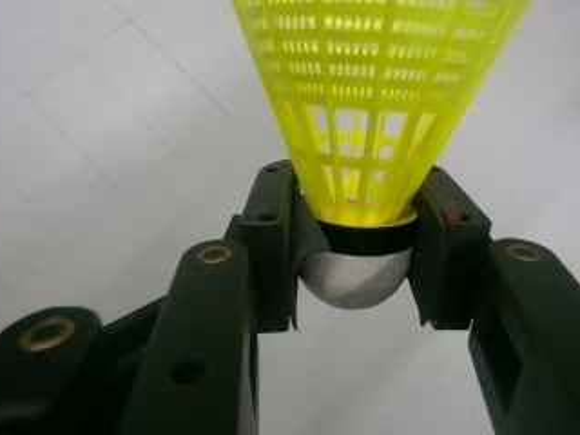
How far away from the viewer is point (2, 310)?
6.89 inches

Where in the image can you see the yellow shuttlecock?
[377, 109]

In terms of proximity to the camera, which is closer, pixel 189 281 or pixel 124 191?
pixel 189 281

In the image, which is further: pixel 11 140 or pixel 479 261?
pixel 11 140

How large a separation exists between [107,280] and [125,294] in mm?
10

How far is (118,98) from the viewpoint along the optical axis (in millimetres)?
196

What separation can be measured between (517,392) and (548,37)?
221 millimetres

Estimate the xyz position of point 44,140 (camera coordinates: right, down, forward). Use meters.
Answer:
(-0.112, -0.035, 0.191)

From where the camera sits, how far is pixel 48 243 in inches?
7.13

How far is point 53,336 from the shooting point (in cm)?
5.6

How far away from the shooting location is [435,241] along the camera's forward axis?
82 millimetres

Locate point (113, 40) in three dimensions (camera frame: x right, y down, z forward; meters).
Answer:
(-0.086, -0.087, 0.202)

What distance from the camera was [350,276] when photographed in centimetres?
9.2

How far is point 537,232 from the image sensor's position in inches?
7.18

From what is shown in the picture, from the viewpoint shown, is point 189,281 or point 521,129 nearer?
point 189,281

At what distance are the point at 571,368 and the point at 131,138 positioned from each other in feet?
0.623

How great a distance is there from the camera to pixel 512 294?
62 millimetres
